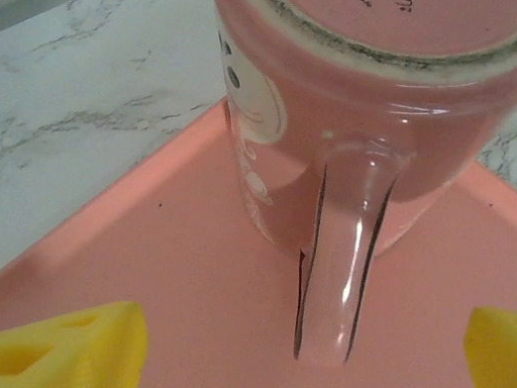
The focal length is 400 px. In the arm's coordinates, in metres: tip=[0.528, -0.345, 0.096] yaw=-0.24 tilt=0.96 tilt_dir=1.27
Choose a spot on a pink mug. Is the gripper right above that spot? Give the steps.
Pink mug: at (384, 92)
Where the gripper would land: (299, 336)
Gap right in the picture ≈ 0.010 m
Gap up in the picture ≈ 0.038 m
Picture right, in the arm's axes = (cos(yaw), sin(yaw)) = (cos(-0.24), sin(-0.24)) = (0.971, -0.238)
Picture up, in the arm's axes = (-sin(yaw), cos(yaw)) = (0.238, 0.971)
Move = gap right * picture right + gap up * picture up = 0.010 * (0.971, -0.238) + 0.038 * (0.238, 0.971) = (0.019, 0.035) m
Target = tip + move = (0.528, -0.345) + (0.019, 0.035) = (0.547, -0.310) m
Length of the move = sqrt(0.019^2 + 0.035^2) = 0.040 m
Lined up (within 0.02 m)? 0.040 >= 0.02, so no
